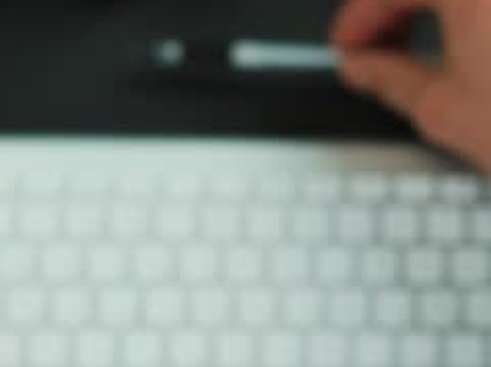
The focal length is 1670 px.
Please tell me the depth of the black pen at pixel (244, 56) as seen from the camera. Roughly is fine.
=> About 28 inches.
What is the distance between the camera and the white keyboard at pixel (240, 291)? Roughly is fine.
=> It's 27 inches away.
What depth does the camera see pixel (479, 64) at? Roughly is fine.
=> It's roughly 27 inches from the lens.
Find the depth of pixel (302, 351). Roughly is fine.
=> That's 27 inches.
I want to know how far pixel (203, 234) is from the camera. Roughly is fine.
=> About 27 inches from the camera.
How far away does pixel (423, 258) sit from the point where this was shot? Roughly is fine.
=> Its depth is about 27 inches.
What's the spatial distance between the white keyboard at pixel (240, 291) and the black pen at pixel (244, 56)? Roughly is fine.
=> Around 4 inches.
